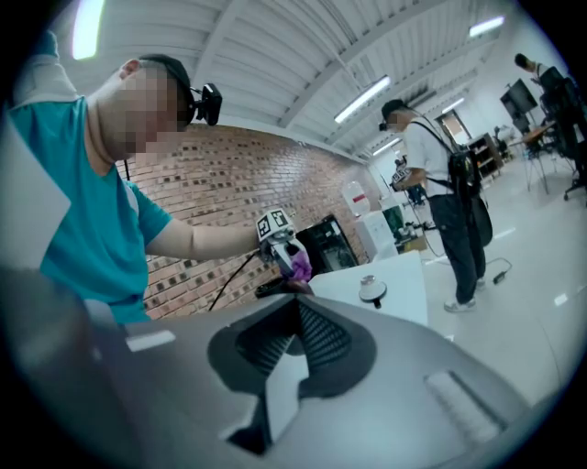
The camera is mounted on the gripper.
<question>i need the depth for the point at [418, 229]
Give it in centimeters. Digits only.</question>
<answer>159.8</answer>
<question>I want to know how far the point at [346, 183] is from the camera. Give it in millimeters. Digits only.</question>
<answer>2697</answer>
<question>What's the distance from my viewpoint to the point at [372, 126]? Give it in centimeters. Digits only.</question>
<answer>312.9</answer>
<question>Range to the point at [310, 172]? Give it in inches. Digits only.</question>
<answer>75.3</answer>
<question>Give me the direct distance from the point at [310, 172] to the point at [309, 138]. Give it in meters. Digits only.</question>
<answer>1.029</answer>
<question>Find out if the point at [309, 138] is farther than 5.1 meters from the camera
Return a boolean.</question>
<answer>false</answer>
